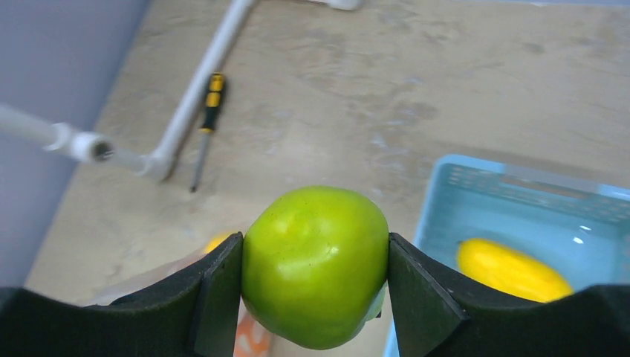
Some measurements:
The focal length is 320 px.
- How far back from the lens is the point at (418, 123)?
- 440 mm
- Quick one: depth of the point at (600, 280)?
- 339 mm
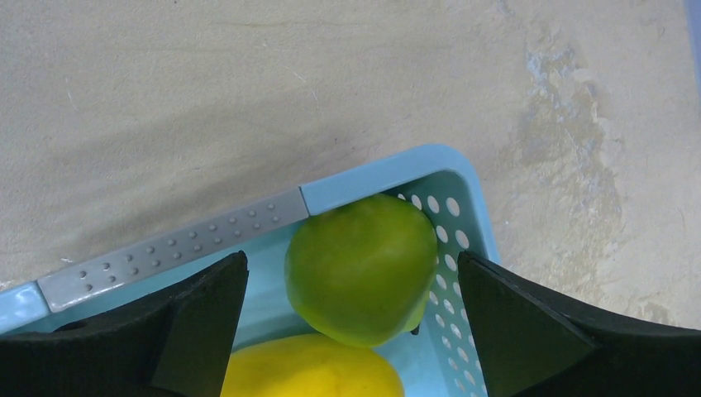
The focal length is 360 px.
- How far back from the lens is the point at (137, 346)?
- 75 mm
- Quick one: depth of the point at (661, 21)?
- 277 mm
